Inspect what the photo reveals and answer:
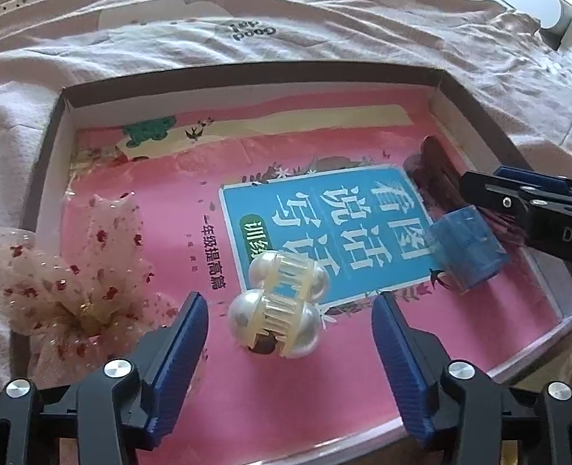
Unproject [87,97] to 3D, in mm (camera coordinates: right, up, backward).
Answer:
(-131, 87, -196)

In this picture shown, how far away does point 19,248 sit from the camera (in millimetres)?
103

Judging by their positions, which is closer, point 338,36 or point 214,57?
point 214,57

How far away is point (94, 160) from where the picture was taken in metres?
0.20

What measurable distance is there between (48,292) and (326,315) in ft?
0.40

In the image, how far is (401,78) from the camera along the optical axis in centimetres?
26.1

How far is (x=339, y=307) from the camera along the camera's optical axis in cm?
16.9

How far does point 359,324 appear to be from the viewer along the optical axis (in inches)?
6.54

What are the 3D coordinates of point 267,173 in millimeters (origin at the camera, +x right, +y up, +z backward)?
(-11, 36, -213)

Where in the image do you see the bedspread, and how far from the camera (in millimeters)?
(231,3), 341 millimeters

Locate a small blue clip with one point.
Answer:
(470, 248)

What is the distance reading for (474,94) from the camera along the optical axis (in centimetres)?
29.6

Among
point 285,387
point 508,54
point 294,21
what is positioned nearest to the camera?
point 285,387

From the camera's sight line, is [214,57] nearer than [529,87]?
Yes

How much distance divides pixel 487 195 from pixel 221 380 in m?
0.16

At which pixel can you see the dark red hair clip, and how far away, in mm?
(433, 171), 216 mm

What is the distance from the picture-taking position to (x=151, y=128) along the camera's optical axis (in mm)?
221

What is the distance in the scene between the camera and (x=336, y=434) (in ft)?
0.45

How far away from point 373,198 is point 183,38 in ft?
0.79

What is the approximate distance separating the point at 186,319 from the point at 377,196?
14.7 cm

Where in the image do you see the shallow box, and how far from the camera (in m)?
[49,171], 0.163 m
